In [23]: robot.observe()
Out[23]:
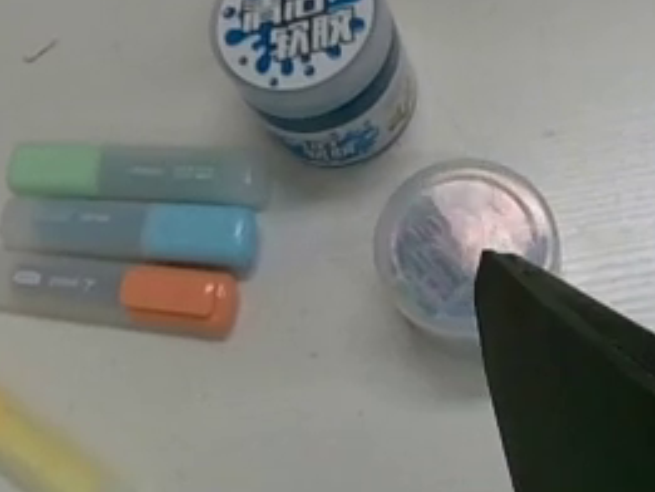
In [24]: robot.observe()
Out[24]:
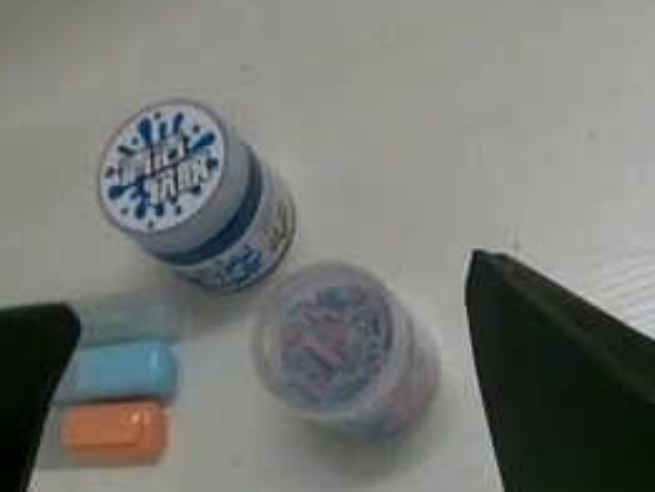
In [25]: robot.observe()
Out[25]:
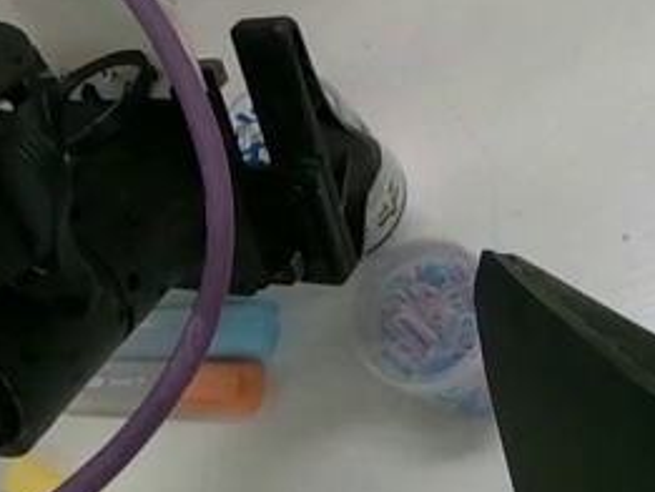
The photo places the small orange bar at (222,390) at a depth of 44.9cm.
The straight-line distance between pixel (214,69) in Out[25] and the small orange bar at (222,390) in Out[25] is 18.1cm.
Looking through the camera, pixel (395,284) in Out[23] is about 33.8cm away.
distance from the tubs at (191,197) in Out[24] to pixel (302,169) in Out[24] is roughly 8.4cm
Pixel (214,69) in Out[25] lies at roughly 31.5cm from the camera.
